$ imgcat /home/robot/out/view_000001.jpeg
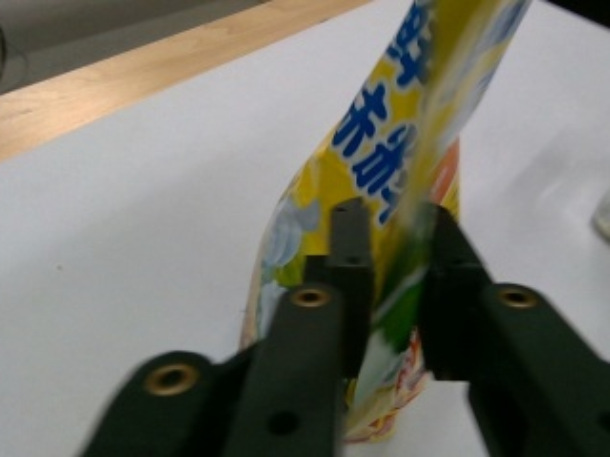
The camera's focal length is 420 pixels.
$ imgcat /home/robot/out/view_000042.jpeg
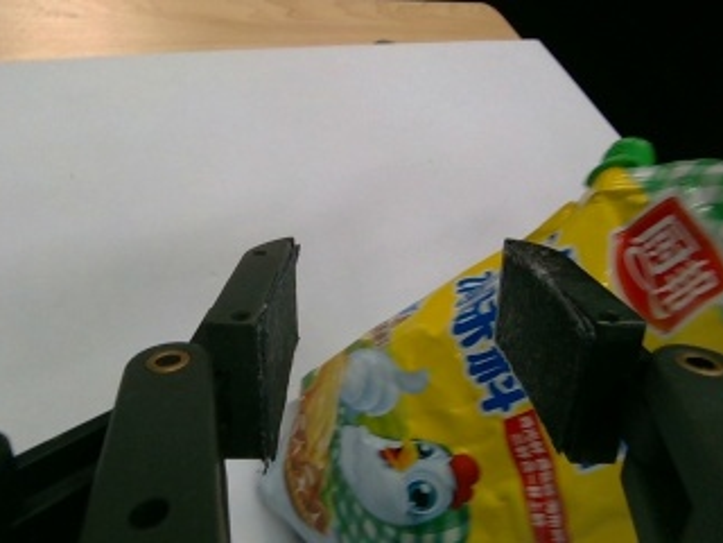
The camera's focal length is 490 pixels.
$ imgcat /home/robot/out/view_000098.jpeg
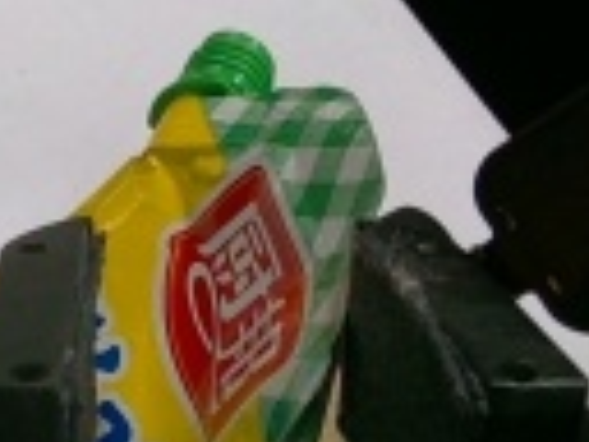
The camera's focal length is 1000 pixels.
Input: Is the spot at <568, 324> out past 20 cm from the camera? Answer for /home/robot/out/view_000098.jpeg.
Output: Yep
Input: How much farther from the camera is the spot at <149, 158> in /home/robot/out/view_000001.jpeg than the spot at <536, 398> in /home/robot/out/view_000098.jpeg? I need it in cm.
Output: 17.6 cm
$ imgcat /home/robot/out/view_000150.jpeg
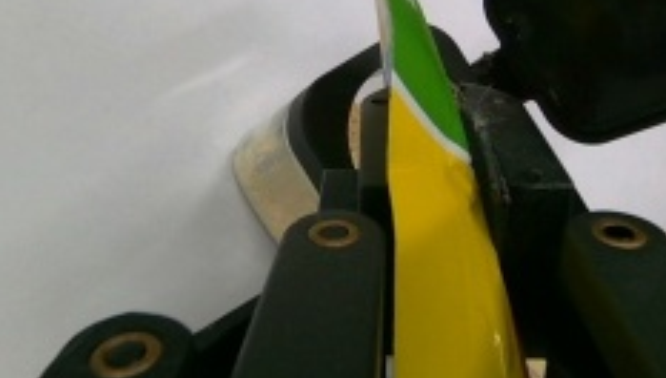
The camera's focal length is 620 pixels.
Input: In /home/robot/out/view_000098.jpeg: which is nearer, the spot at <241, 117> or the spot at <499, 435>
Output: The spot at <499, 435>
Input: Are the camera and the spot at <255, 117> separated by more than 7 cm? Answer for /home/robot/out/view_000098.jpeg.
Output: Yep
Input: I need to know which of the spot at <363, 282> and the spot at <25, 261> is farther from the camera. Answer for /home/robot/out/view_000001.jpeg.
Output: The spot at <25, 261>
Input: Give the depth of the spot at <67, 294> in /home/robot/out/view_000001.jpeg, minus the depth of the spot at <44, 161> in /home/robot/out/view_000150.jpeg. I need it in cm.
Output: -3.9 cm
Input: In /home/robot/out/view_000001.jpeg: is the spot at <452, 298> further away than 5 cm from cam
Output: Yep
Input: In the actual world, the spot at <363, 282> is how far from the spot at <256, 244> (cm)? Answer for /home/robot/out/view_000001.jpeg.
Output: Around 15.0 cm
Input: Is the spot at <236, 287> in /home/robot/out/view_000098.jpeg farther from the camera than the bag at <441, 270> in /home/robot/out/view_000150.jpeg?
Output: Yep
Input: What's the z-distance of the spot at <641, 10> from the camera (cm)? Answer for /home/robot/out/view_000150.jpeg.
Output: Around 18.3 cm
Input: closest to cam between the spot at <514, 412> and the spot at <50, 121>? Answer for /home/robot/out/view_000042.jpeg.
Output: The spot at <514, 412>
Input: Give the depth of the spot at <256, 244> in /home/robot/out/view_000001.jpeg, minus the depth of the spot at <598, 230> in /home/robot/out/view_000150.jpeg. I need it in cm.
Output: 14.7 cm
